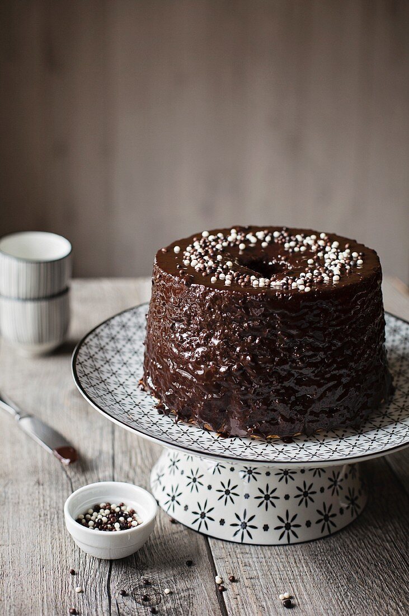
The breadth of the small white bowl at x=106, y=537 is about 0.07 meters.
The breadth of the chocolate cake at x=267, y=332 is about 0.20 meters.
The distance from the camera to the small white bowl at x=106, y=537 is 0.81 meters.
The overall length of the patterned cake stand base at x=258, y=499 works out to 0.18 meters.
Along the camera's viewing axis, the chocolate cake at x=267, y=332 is 0.82 meters out.
